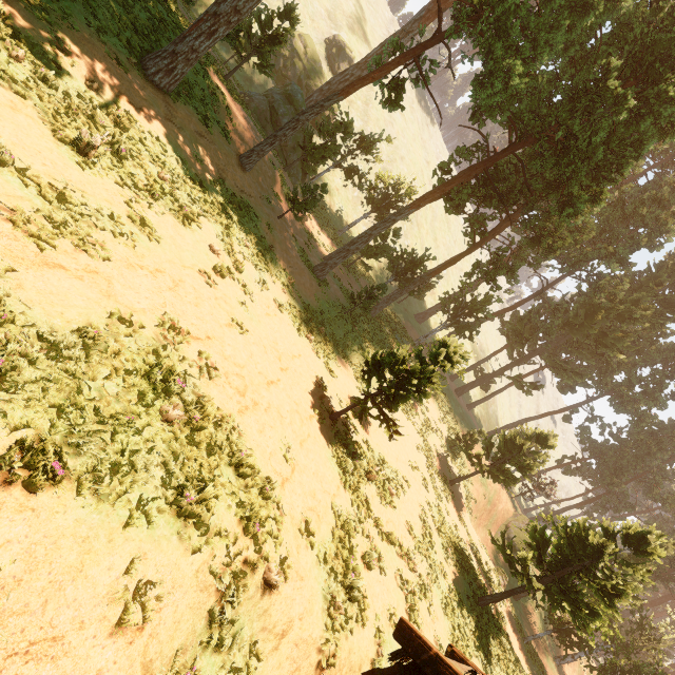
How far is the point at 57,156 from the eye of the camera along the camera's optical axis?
785 cm

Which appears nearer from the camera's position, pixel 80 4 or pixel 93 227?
pixel 93 227

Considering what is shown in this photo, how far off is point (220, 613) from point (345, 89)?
21015mm

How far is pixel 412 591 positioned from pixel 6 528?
13.1 metres

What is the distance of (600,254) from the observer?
103 feet

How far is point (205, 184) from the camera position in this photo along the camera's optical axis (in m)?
14.2

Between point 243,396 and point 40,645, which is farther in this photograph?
point 243,396

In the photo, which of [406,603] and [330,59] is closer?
[406,603]

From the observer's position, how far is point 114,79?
11359 millimetres

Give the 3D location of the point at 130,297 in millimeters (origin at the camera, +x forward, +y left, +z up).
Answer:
(7164, 4399, 840)

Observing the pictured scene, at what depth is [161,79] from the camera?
529 inches

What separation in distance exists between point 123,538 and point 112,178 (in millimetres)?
9099

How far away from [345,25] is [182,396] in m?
66.6

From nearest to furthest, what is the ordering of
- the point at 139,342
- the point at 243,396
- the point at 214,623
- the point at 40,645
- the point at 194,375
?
the point at 40,645 → the point at 214,623 → the point at 139,342 → the point at 194,375 → the point at 243,396

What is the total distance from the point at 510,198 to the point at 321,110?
51.2ft

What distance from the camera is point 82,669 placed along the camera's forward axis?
3.62 meters

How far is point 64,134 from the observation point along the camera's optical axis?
27.1 ft

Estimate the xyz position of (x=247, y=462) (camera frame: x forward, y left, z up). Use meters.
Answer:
(7.30, 1.95, -2.70)

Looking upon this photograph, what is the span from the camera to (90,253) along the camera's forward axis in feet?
22.7

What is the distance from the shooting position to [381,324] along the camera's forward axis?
31.5 metres

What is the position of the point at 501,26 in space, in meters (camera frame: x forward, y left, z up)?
(15.12, -7.35, 13.92)

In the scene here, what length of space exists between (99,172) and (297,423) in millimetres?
8927

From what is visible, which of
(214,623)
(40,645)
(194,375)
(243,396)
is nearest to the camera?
(40,645)
